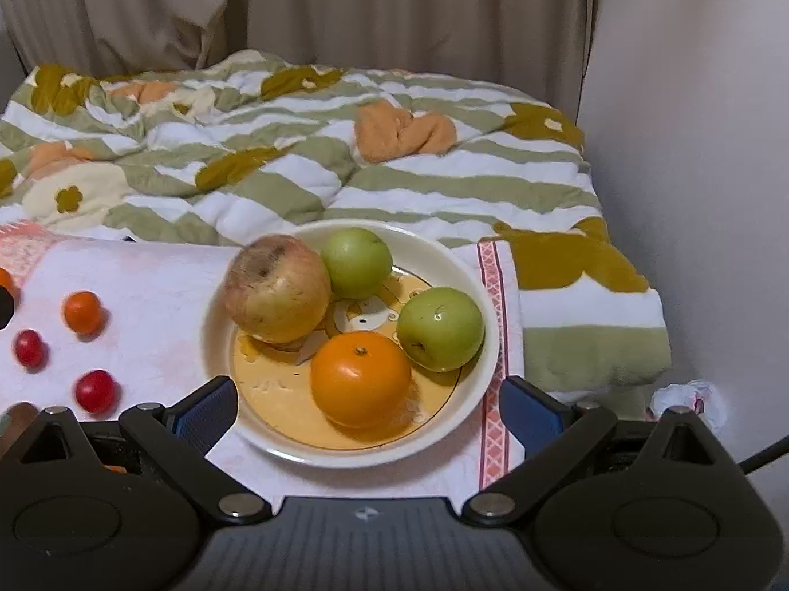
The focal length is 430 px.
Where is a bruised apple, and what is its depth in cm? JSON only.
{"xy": [277, 282], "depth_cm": 25.8}
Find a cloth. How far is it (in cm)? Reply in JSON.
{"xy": [389, 133], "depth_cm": 83.3}
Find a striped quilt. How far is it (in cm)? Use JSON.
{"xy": [236, 151], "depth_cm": 84.8}
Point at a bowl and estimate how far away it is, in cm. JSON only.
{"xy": [421, 257], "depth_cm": 33.2}
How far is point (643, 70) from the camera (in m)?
0.719
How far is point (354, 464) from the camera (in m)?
0.210
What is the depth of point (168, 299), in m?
0.332
